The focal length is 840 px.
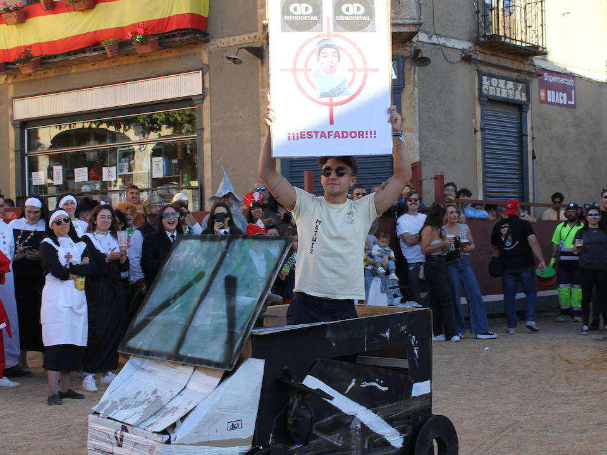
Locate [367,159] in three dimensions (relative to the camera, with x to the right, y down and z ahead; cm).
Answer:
(117, -125, 1553)

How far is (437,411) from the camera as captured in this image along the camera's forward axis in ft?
22.7

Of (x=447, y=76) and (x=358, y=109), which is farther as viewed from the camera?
(x=447, y=76)

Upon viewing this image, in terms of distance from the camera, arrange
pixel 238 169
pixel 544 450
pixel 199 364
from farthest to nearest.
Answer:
1. pixel 238 169
2. pixel 544 450
3. pixel 199 364

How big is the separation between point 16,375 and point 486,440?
18.0ft

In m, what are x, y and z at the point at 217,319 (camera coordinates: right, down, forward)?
(-0.43, 0.46, 4.27)

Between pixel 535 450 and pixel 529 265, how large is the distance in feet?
20.5

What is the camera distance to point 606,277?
11.3 metres

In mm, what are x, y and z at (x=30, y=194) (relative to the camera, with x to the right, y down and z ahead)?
(-6014, -734, 18885)

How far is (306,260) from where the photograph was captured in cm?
488

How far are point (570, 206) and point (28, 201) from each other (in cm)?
776

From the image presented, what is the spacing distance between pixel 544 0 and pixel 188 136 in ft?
26.9

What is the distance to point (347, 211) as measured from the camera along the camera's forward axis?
4927 millimetres

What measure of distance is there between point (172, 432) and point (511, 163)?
14886 millimetres

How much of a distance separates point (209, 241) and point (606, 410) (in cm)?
388

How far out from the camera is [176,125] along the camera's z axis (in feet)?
55.0

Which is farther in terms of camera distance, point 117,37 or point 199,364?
point 117,37

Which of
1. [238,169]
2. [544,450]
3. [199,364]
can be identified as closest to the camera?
[199,364]

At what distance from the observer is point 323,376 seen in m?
4.29

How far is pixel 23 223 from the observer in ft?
30.3

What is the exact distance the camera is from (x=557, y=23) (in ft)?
61.4

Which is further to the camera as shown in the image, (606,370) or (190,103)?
(190,103)

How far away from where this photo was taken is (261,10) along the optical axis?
15333 mm
